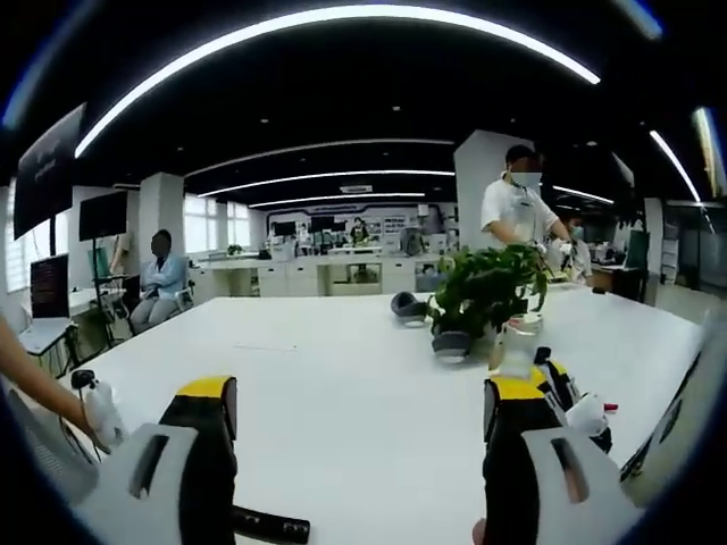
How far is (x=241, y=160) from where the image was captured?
3.025 meters

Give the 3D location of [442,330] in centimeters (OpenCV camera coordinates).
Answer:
(22.1, 15.8, 62.0)

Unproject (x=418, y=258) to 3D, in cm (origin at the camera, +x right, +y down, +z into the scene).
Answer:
(64.3, -17.1, 266.5)

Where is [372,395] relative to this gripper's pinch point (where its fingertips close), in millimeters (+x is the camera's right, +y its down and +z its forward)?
(9, 190, 308)

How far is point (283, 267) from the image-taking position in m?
2.609

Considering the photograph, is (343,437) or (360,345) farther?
(360,345)

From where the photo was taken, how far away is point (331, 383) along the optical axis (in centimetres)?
48.6

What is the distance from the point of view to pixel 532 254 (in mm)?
535

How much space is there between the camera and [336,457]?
27.9 centimetres

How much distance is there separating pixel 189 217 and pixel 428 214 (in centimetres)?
461.8

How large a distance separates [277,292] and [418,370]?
235.1 centimetres

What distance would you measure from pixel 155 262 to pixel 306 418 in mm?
2296

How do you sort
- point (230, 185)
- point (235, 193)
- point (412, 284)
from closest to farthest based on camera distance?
point (412, 284), point (230, 185), point (235, 193)

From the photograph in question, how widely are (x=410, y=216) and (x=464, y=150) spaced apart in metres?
2.104

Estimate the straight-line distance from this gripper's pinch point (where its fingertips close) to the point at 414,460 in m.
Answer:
0.265

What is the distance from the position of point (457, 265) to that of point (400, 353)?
0.282 m

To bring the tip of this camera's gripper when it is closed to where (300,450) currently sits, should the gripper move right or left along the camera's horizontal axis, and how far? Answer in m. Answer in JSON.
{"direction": "left", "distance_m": 0.106}

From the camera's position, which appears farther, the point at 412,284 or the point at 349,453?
the point at 412,284

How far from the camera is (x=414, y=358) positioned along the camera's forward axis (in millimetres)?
580

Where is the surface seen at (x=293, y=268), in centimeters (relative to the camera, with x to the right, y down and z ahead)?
(-75.8, -5.4, 260.3)

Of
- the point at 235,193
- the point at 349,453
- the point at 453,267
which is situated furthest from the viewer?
the point at 235,193

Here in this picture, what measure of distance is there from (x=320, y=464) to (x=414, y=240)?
9.676 ft

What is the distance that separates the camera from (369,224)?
4474mm

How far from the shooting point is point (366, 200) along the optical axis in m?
4.574

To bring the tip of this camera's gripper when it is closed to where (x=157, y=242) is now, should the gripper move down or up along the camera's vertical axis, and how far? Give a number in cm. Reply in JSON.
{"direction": "up", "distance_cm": 34.8}

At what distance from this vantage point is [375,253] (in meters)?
3.108

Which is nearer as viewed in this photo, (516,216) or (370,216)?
(516,216)
